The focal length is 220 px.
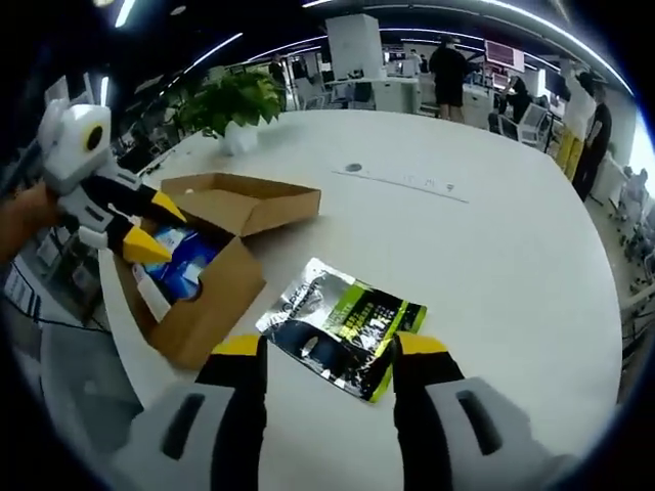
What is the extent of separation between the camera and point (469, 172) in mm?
403

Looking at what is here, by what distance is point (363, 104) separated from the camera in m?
3.732

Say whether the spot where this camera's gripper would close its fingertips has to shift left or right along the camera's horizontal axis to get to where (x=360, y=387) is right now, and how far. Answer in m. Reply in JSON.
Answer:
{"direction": "right", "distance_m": 0.019}

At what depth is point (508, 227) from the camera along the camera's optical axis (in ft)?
0.903

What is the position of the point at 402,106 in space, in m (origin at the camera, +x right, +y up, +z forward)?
(0.998, 1.816, 2.370)

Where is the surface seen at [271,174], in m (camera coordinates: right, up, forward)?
(-0.139, 0.165, 0.498)

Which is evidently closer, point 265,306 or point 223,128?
point 265,306

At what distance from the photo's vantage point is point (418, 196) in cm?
35.8

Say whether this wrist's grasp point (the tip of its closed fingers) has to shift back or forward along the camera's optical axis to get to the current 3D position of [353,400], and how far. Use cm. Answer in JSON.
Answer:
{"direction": "forward", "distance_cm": 3.6}

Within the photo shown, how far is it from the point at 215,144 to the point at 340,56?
5021 millimetres

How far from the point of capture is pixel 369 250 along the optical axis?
0.954ft

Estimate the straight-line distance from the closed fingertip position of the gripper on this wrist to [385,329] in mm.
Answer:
102

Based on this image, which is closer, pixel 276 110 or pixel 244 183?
pixel 244 183

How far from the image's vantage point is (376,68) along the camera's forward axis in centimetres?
269.1

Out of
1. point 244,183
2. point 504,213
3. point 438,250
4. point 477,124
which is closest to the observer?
point 438,250

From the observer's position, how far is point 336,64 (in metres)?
3.977

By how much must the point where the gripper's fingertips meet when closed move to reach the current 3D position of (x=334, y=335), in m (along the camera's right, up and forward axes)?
(-0.005, -0.044, 0.086)

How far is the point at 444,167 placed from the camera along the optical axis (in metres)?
0.424

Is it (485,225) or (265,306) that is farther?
(485,225)

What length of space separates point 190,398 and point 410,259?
27.3 cm

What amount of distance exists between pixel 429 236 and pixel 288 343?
237 mm

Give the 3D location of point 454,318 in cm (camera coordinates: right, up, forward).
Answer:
(14.2, -8.7, 20.2)

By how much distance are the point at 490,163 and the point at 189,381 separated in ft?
2.486

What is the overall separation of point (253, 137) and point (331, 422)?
2.624 ft

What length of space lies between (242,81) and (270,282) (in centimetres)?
62.8

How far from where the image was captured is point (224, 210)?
11.82 inches

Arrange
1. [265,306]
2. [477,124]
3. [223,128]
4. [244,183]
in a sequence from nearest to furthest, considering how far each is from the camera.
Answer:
[265,306]
[244,183]
[223,128]
[477,124]
